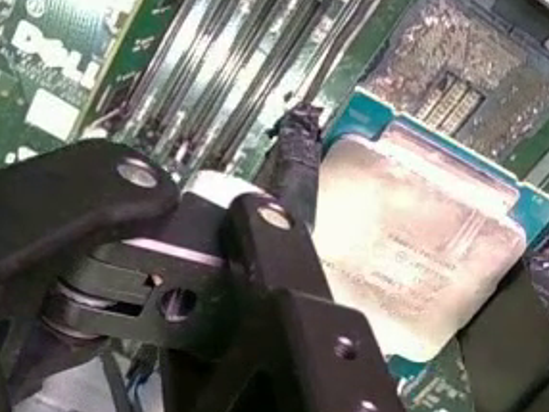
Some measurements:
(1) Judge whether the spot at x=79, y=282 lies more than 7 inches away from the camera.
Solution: nope
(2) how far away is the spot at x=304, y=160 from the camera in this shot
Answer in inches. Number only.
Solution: 5.3
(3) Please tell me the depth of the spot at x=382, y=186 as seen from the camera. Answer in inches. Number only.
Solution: 5.4
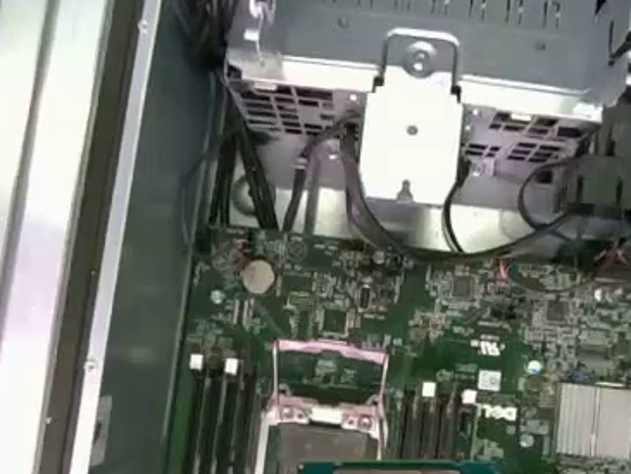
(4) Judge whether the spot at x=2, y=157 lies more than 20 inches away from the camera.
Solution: nope
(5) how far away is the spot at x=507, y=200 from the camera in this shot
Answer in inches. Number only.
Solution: 16.8
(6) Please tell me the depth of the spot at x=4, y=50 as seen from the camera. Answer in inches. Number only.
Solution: 13.8
